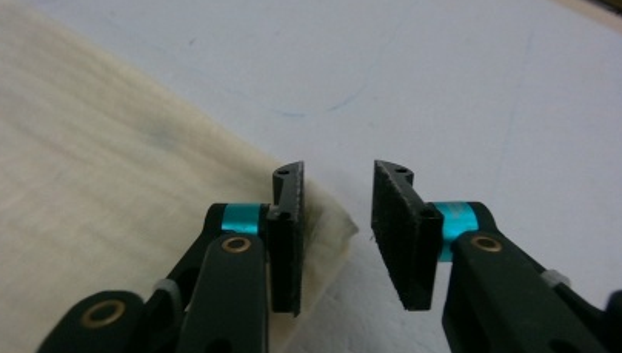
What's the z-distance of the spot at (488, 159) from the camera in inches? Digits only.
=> 5.9
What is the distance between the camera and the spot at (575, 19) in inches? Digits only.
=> 8.9
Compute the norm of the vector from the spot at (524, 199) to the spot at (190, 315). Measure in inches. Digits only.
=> 5.7
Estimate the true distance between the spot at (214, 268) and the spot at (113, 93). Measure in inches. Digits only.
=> 4.1
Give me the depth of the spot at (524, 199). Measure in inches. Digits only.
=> 5.7
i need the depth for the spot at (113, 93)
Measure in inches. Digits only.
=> 5.0
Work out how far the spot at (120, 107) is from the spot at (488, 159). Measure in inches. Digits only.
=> 6.1
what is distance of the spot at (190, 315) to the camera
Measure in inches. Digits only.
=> 2.0
